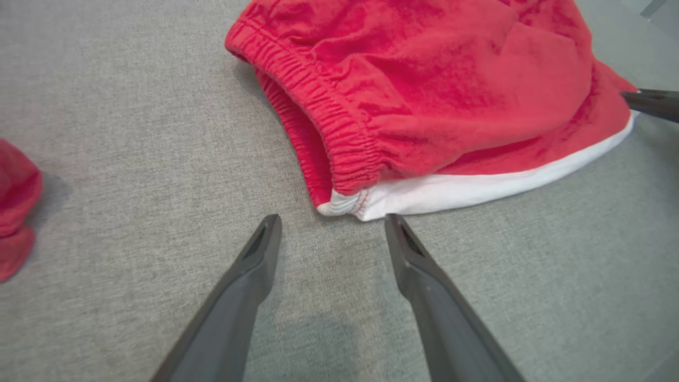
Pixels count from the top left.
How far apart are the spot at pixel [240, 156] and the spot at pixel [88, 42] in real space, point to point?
Around 130 millimetres.
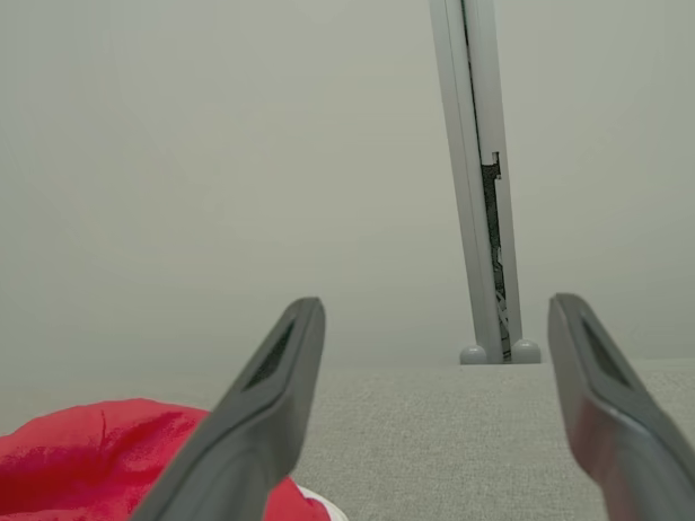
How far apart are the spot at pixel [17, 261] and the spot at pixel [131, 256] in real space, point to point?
Around 193 millimetres.
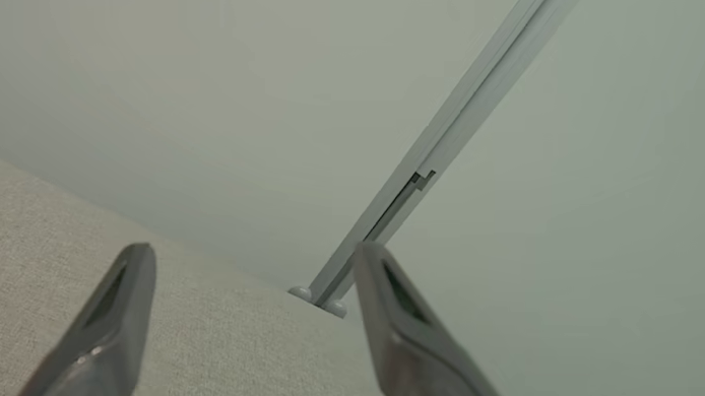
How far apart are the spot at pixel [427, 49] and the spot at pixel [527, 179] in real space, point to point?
Around 263 millimetres.
